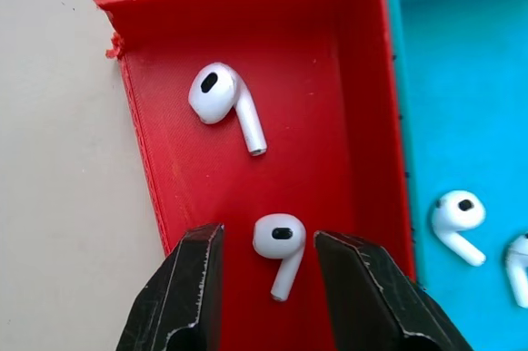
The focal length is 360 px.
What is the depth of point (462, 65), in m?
0.13
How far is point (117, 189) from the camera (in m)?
0.12
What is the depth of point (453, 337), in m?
0.06
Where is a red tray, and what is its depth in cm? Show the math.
Location: (313, 59)
Edges: (156, 209), (403, 182)
Size in the image = √((403 - 156)² + (209 - 182)²) = 248 px
Physical size ≈ 7.8 cm
Distance from the camera = focal length · physical size / size in the image = 360 · 7.8 / 248 = 11.3 cm
